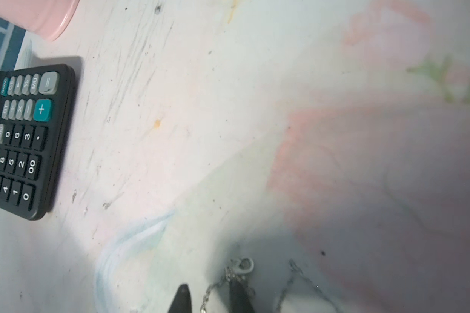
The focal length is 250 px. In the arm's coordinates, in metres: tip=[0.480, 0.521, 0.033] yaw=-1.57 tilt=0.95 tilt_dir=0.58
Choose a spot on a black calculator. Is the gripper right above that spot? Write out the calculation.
Black calculator: pixel (13, 123)
Going straight down, the gripper lands at: (222, 288)
Gap right in the picture ≈ -0.205 m
Gap up in the picture ≈ 0.105 m
Picture right, in the arm's axes = (cos(yaw), sin(yaw)) = (cos(-1.57), sin(-1.57)) = (0.001, -1.000)
Picture up, in the arm's axes = (-sin(yaw), cos(yaw)) = (1.000, 0.001)
Move = gap right × picture right + gap up × picture up = -0.205 × (0.001, -1.000) + 0.105 × (1.000, 0.001) = (0.105, 0.205) m
Goal = tip + move = (0.480, 0.521) + (0.105, 0.205) = (0.585, 0.726) m
Length of the move = √(0.105² + 0.205²) = 0.230 m
Lined up (within 0.02 m)? 0.230 ≥ 0.02, so no
